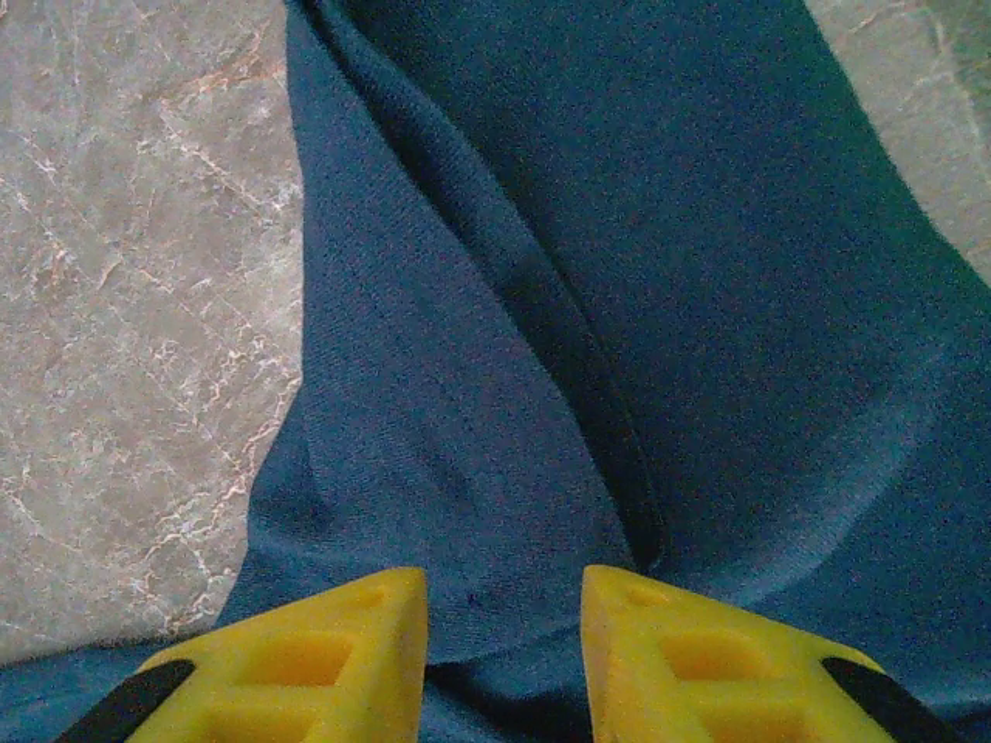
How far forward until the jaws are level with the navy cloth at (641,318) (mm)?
22 mm forward.
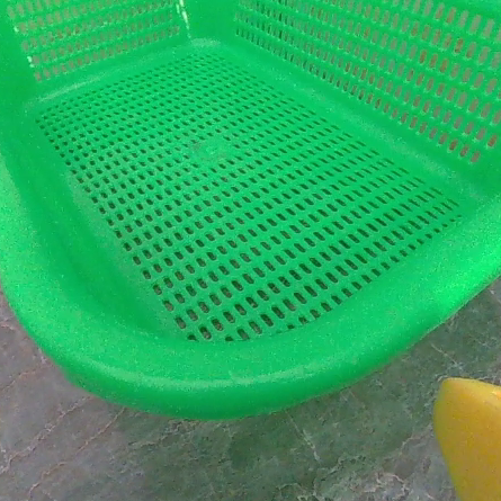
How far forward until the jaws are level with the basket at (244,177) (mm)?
189 mm forward.
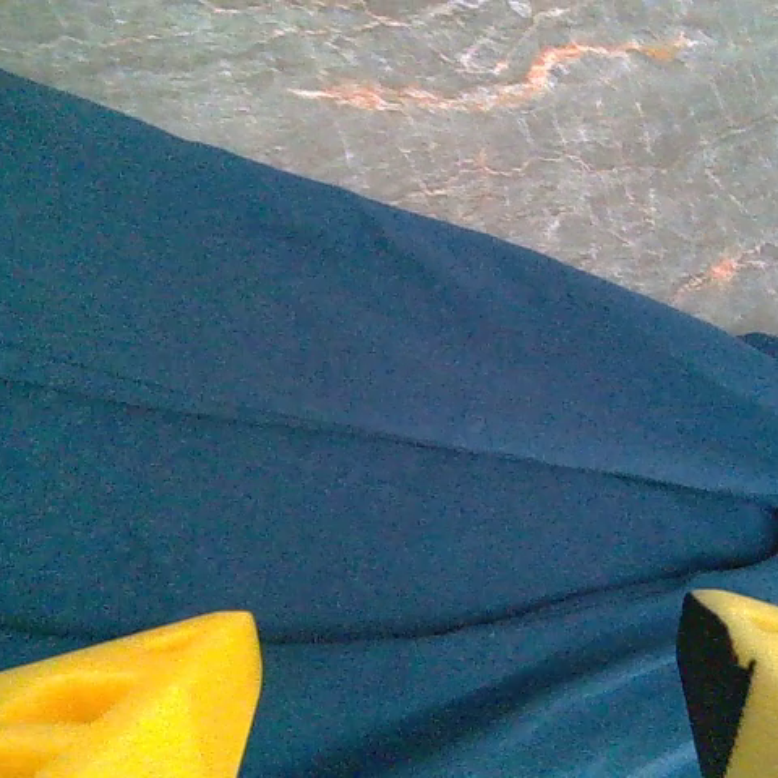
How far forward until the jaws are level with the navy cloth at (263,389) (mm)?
110 mm forward.
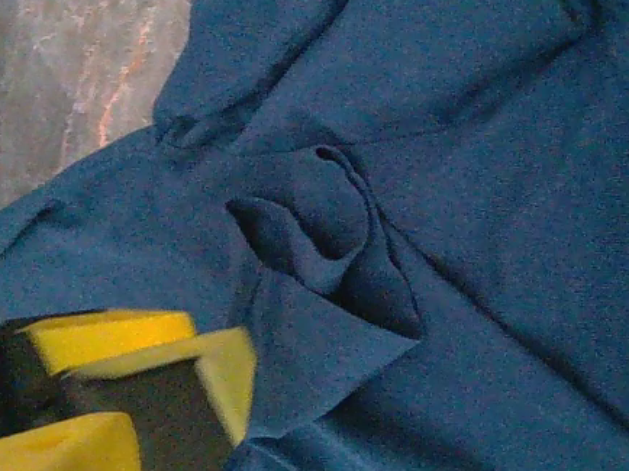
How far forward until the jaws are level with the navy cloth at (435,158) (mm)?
110 mm forward.
